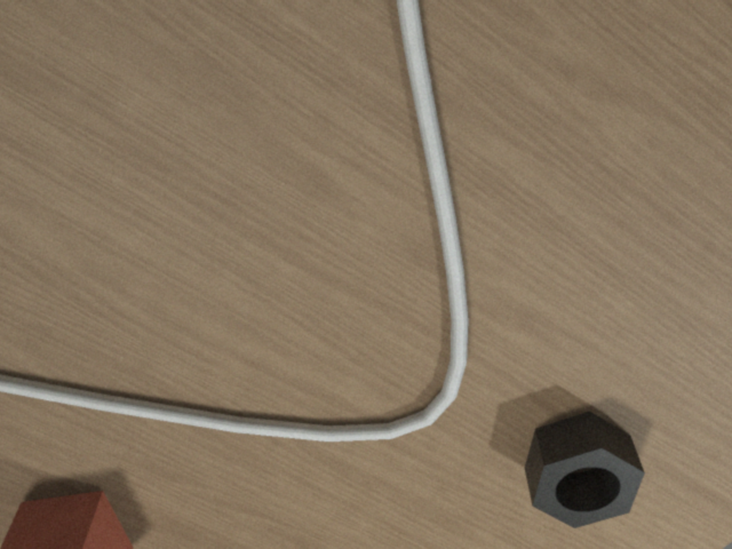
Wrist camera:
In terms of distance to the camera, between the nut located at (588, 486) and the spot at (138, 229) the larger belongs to the nut located at (588, 486).
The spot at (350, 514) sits 35.5 centimetres from the camera.
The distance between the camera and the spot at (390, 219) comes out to 27.6 centimetres.
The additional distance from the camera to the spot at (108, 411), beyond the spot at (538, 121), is 5.9 centimetres.
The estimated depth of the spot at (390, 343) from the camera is 30.5 centimetres.
